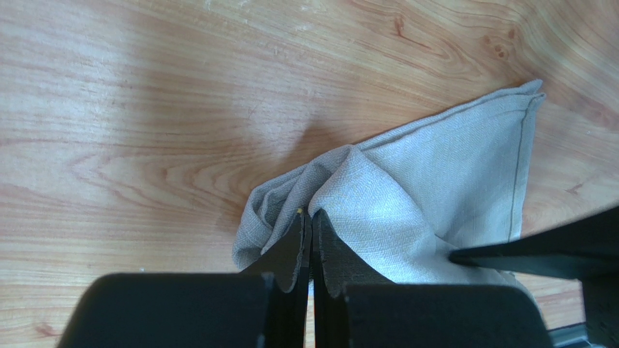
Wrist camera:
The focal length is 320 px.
Sideways adjustment for the napkin at (450, 181)?
Answer:
8.9 cm to the right
Estimate how much forward motion is left before the fingertips come level with the napkin at (450, 181).
Answer:
4.8 cm
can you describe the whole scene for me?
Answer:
a grey cloth lies partly folded and bunched up on a light wooden surface with visible grain. black gripper fingers reach in from the bottom of the view and meet at the cloth's bunched part. another dark, blurry object pokes in from the right.
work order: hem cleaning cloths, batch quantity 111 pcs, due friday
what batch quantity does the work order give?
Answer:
111 pcs
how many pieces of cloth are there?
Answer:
just one
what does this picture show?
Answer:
a black gripper at a crumpled grey cloth on a wood-grain surface.
